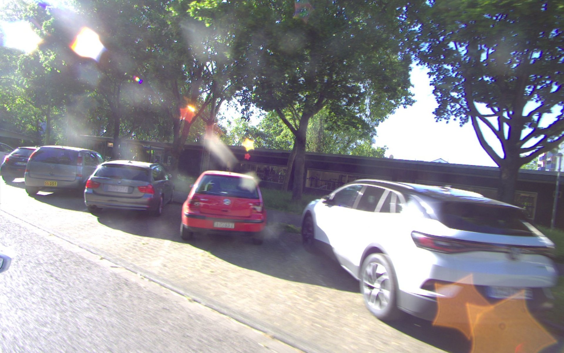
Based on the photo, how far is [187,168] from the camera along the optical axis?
1371 inches

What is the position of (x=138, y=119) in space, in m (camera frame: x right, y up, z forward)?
(-12.95, 5.56, 25.85)

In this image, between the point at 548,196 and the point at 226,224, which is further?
the point at 548,196

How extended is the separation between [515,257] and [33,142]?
296 ft

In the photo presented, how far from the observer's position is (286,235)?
7.61m

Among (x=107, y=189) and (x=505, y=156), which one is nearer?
(x=107, y=189)

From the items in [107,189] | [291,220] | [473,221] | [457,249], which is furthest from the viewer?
[291,220]

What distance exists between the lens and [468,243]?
278cm

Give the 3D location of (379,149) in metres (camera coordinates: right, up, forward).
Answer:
(20.75, 7.30, 62.52)

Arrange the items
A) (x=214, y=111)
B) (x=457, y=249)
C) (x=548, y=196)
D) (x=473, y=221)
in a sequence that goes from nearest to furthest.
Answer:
(x=457, y=249)
(x=473, y=221)
(x=548, y=196)
(x=214, y=111)

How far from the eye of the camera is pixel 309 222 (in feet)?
19.9

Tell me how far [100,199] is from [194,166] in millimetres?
28247

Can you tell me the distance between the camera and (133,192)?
23.4ft

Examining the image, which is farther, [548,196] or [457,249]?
[548,196]

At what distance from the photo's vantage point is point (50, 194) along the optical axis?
10.0m

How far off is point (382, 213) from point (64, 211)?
797 cm

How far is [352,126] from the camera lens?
1225 centimetres

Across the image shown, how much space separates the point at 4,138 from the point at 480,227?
84.2 m

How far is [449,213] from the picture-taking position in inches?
123

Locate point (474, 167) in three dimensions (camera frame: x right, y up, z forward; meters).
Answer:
(12.83, 1.10, 19.46)

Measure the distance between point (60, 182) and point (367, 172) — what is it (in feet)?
69.3

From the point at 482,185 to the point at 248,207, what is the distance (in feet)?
70.0

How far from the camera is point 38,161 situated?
912 cm
